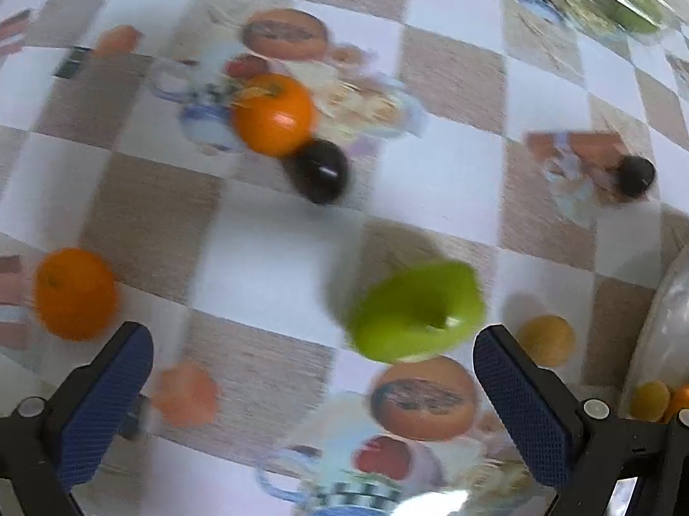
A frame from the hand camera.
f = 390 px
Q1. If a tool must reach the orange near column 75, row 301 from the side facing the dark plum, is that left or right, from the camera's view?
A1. Right.

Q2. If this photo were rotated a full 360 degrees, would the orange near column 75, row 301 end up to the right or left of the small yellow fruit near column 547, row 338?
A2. Left.

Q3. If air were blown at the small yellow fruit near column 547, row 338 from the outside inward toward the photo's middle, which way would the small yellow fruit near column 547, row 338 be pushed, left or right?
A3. Left.

